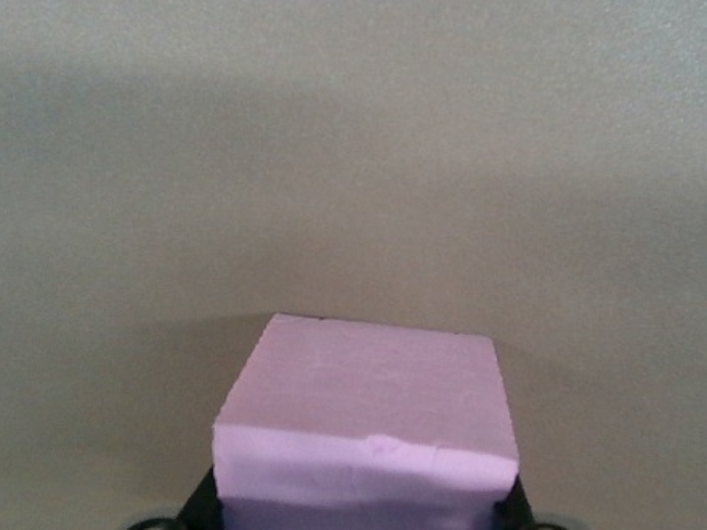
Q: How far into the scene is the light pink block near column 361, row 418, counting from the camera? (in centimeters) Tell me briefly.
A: 13.6 cm from the camera.
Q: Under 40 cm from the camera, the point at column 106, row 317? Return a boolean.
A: True
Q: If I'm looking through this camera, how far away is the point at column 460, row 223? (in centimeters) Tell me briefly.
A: That's 16.5 cm.
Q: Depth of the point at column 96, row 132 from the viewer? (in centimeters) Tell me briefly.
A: The depth is 16.9 cm.
